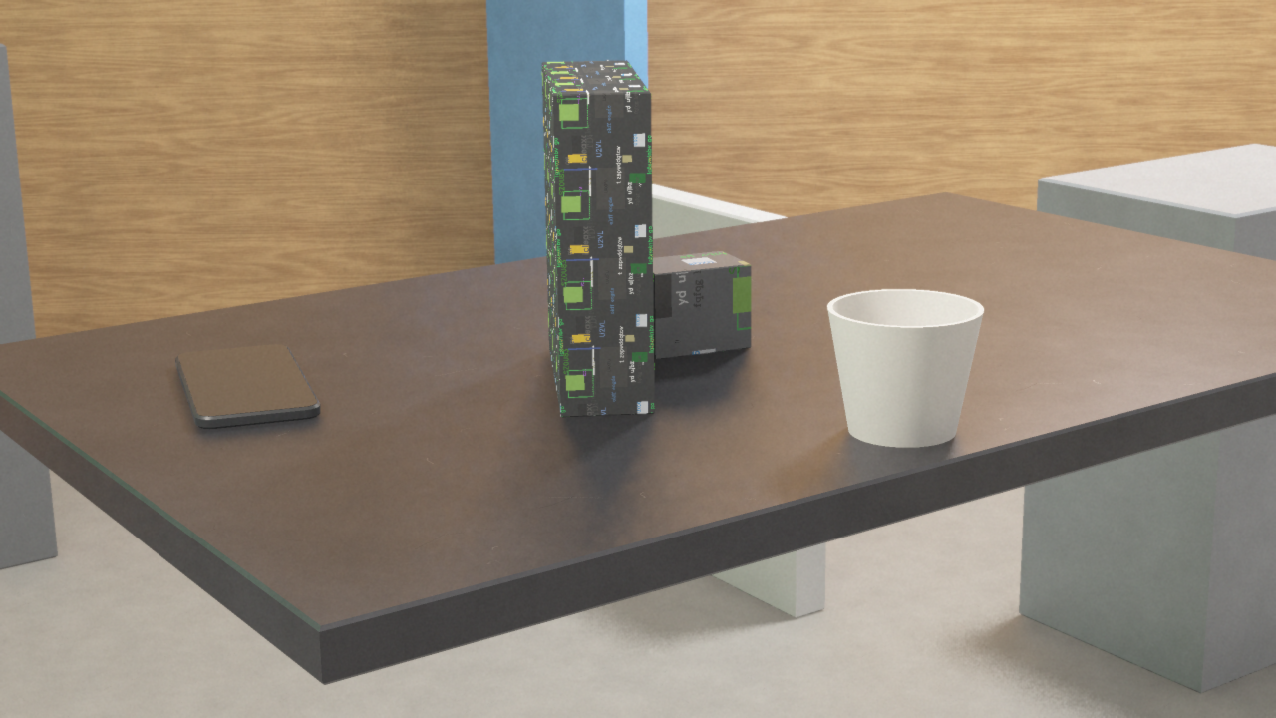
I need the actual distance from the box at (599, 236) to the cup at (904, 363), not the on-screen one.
20.1 cm
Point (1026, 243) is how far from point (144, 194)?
289.2 cm
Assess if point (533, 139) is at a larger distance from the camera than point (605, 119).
yes
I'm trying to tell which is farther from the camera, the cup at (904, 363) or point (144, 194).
point (144, 194)
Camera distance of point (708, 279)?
131.5 cm
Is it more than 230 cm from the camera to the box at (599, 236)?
no
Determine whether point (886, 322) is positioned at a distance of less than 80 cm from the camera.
no
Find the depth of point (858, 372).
111.9 cm
